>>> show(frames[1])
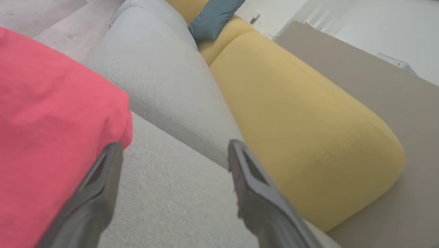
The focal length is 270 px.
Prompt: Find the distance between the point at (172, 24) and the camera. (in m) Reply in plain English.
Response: Roughly 1.745 metres from the viewpoint.

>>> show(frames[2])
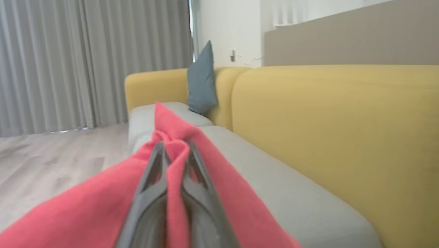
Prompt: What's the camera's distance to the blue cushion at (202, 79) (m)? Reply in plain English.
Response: Looks like 1.880 metres.

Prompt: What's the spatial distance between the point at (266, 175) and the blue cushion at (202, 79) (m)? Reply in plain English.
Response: 1.121 metres or so.

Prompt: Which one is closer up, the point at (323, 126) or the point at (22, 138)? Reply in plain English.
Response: The point at (323, 126) is nearer.

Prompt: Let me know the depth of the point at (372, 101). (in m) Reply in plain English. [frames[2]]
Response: Looks like 0.736 metres.

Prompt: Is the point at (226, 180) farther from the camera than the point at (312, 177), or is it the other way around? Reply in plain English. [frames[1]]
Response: The more distant is the point at (312, 177).

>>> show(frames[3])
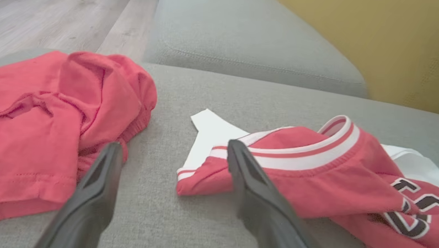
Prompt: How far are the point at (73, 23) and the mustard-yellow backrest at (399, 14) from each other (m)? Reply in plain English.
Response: Roughly 1.448 metres in a straight line.

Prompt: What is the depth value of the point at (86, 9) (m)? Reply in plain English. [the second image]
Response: Depth: 3.146 metres.

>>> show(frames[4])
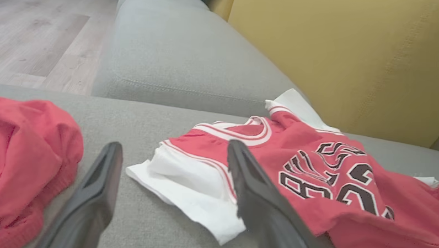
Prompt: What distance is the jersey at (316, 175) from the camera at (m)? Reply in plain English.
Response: Somewhere near 0.354 metres.

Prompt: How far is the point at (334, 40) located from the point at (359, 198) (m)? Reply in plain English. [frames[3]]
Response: approx 0.857 metres

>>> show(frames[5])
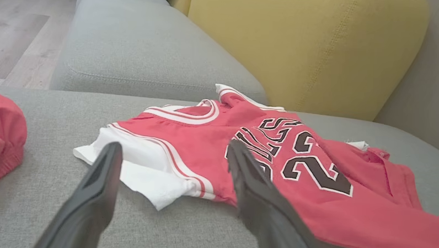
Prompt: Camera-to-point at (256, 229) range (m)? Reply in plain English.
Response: Maybe 0.083 metres.

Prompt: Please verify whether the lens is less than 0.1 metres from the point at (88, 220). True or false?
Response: true

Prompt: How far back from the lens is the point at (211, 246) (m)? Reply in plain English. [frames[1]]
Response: The camera is 0.338 metres from the point at (211, 246).

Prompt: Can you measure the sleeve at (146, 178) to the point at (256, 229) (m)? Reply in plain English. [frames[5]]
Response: 0.182 metres

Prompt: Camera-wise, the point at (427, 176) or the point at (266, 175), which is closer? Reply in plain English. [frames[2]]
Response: Looks like the point at (427, 176).

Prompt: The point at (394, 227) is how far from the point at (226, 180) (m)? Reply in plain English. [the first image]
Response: It comes to 0.620 metres.

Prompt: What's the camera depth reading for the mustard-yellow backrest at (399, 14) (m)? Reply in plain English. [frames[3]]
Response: 0.732 metres, roughly.

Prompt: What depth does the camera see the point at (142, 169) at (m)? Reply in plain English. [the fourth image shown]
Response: Close to 0.264 metres.

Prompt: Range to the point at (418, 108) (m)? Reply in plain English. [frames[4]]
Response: Its depth is about 0.702 metres.

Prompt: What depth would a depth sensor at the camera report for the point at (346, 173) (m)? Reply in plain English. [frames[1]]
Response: The point at (346, 173) sits about 0.805 metres away.

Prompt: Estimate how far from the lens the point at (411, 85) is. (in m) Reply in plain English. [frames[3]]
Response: It's roughly 0.687 metres from the lens.

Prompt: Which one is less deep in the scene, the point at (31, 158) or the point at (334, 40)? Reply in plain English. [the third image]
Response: The point at (31, 158), by the look of it.

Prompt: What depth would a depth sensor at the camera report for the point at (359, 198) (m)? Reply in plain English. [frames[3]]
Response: Somewhere near 0.204 metres.

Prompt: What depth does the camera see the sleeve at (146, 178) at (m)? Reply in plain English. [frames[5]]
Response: The camera is 0.246 metres from the sleeve at (146, 178).

